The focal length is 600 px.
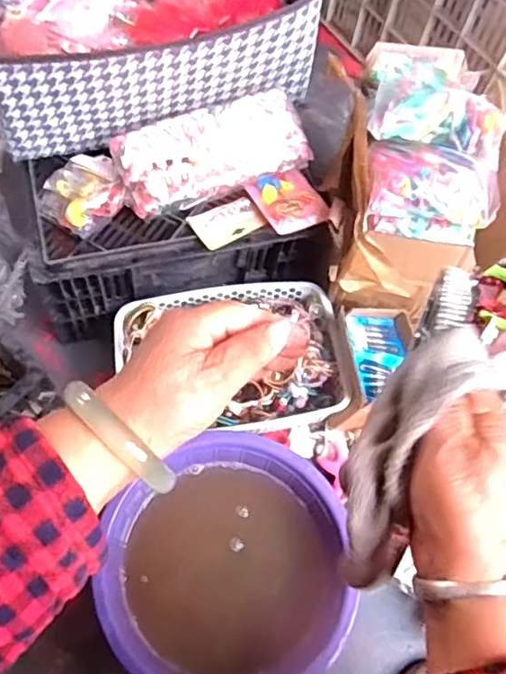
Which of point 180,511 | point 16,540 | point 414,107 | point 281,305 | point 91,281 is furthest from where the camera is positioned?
point 180,511

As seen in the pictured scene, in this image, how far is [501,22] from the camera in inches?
36.40

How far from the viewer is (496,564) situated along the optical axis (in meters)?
0.28

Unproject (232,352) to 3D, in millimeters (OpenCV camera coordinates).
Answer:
(-11, 8, 308)

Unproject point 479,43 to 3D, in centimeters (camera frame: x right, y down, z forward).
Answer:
(35.0, -45.7, 97.4)

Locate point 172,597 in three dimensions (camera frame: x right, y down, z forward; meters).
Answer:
(-0.140, 0.447, 1.020)

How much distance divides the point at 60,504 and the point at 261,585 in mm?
846

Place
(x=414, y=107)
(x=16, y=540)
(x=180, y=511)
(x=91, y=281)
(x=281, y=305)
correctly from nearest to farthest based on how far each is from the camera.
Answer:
(x=16, y=540), (x=414, y=107), (x=91, y=281), (x=281, y=305), (x=180, y=511)

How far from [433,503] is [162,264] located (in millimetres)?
562

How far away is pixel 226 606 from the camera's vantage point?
1.02 metres

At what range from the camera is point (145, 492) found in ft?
2.35

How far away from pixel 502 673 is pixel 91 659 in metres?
0.61

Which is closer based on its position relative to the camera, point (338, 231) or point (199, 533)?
point (338, 231)

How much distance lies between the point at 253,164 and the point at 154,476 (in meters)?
0.53

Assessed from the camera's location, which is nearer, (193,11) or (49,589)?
(49,589)

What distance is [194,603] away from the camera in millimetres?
1024

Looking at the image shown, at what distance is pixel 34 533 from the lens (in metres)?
0.26

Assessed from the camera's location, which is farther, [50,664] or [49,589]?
[50,664]

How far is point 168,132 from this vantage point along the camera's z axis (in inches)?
28.48

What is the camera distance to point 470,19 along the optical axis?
3.155 feet

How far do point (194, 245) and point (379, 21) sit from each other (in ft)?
2.18

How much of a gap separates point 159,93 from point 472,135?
14.13 inches

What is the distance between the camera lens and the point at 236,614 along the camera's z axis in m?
1.02
